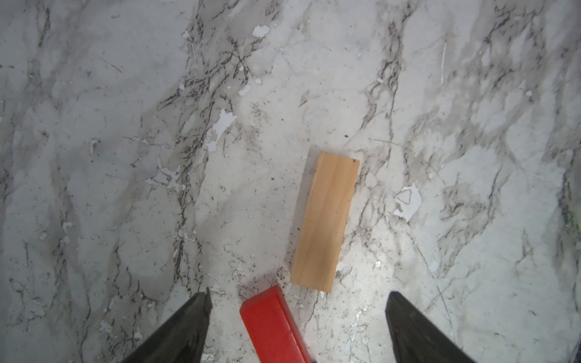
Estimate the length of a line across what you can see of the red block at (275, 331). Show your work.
Physical span ~ 3.2 cm
Edge pixels: (252, 341), (295, 323)
Apparent span = sqrt((295 - 252)**2 + (341 - 323)**2) = 47 px
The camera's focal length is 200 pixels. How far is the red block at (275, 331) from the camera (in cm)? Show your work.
Distance from the camera = focal length * physical span / apparent span = 200 * 3.2 / 47 = 13.6 cm
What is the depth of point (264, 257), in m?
0.159
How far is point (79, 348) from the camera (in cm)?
15.7
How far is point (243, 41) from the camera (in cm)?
16.2
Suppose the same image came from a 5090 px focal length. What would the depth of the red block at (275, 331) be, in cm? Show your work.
Distance from the camera = focal length * physical span / apparent span = 5090 * 3.2 / 47 = 346.6 cm
